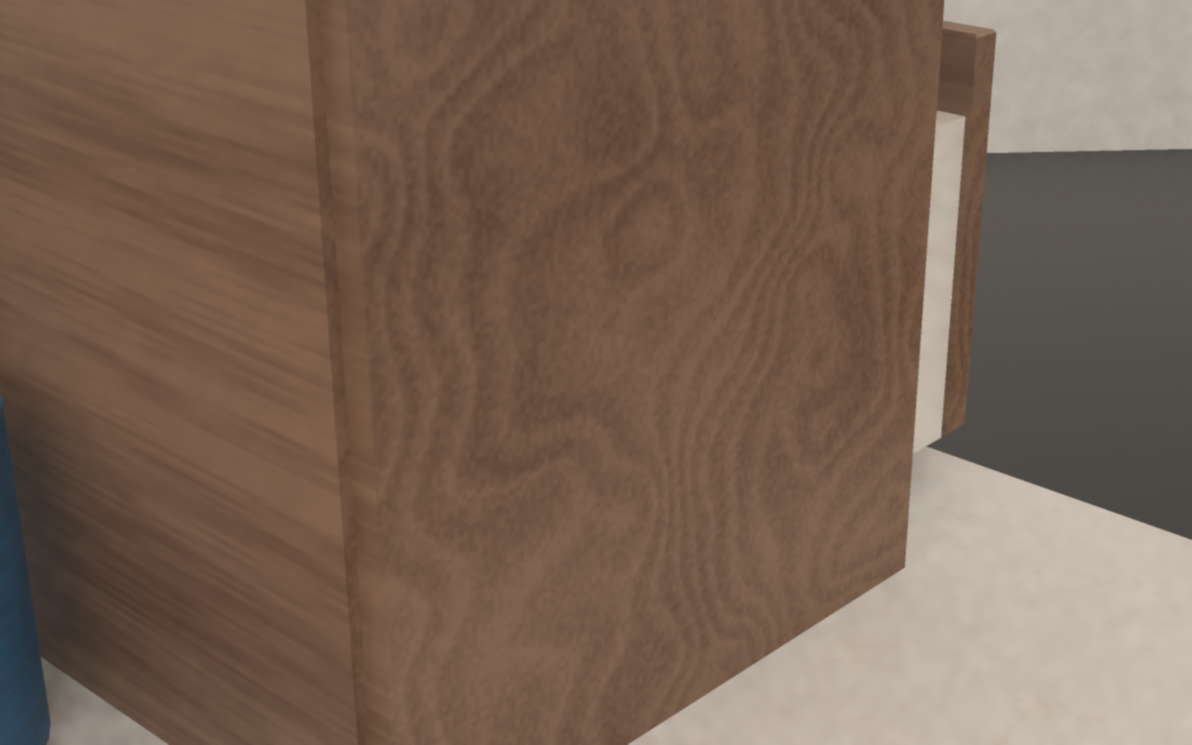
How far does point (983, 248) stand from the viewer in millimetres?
3508

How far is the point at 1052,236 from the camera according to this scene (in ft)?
11.71

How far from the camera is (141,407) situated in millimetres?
461

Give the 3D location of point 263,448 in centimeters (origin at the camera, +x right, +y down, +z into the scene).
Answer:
(-7.8, 1.8, 42.6)

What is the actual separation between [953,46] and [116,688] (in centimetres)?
33.0

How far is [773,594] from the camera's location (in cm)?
54.0

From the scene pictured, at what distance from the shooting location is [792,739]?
50.7 cm

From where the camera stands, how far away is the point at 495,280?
16.37 inches

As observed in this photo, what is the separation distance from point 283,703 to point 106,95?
15.5cm

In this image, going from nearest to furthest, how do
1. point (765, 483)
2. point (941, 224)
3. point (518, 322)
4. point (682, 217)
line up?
1. point (518, 322)
2. point (682, 217)
3. point (765, 483)
4. point (941, 224)

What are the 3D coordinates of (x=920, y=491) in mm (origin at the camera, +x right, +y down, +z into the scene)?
(115, 42, 645)

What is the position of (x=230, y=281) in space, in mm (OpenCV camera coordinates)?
(-83, -21, 415)

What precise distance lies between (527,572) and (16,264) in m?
0.16

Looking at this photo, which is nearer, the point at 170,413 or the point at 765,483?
the point at 170,413

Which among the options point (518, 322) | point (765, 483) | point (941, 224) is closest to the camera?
point (518, 322)

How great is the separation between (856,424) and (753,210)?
0.10 metres

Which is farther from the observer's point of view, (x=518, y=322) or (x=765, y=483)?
(x=765, y=483)

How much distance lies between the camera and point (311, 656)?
0.44 meters

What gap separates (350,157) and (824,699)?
0.23m

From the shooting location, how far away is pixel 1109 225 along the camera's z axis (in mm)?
3624

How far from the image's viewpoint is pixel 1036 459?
8.744ft

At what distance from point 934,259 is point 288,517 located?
0.27 m
